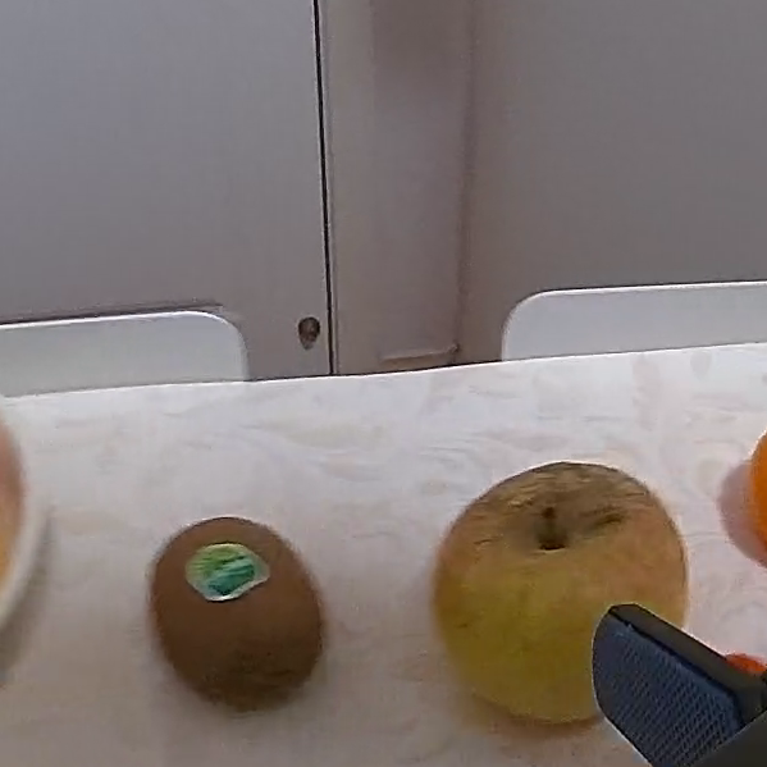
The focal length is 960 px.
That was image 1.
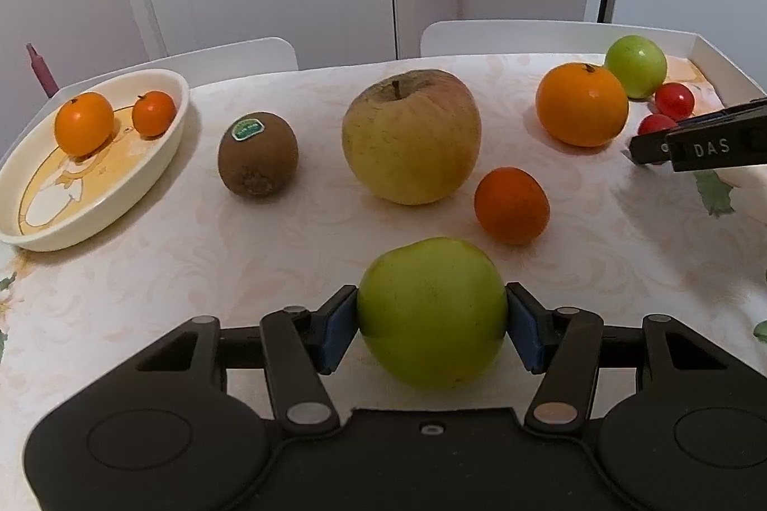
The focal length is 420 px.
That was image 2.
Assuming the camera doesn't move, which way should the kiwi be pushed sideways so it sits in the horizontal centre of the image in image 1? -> Right.
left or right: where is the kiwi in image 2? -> Left.
